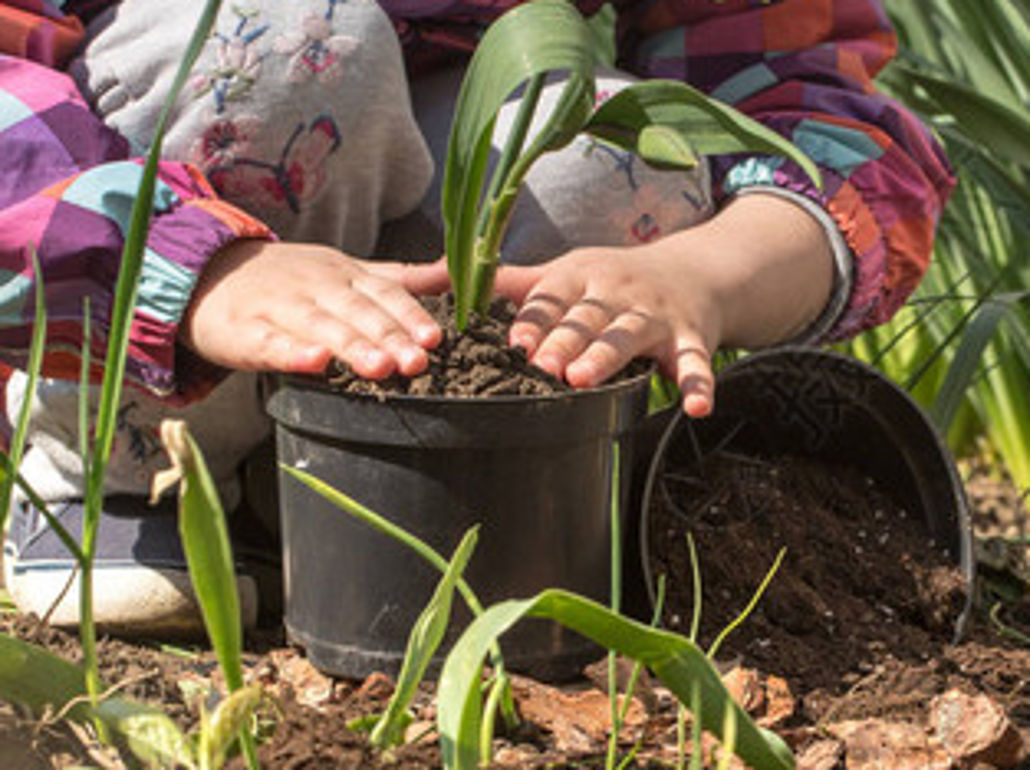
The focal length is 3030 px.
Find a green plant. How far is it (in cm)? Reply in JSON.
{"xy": [570, 113], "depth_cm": 123.2}
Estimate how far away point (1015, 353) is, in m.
1.816
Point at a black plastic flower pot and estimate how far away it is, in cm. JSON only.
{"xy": [436, 501], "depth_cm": 127.3}
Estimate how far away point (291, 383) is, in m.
1.268
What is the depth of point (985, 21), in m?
1.673
